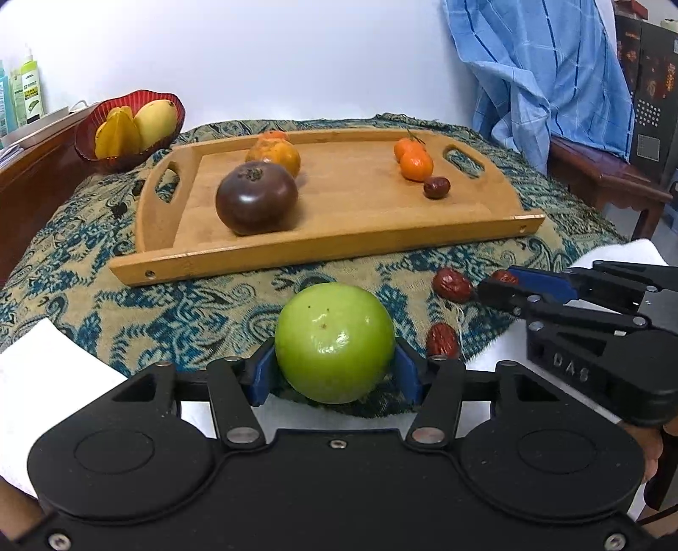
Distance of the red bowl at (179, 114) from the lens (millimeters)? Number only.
462

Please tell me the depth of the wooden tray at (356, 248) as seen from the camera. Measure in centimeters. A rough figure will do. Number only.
23

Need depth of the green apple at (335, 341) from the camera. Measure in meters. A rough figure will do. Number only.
0.12

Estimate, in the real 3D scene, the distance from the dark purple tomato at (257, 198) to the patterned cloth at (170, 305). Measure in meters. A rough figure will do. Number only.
0.10

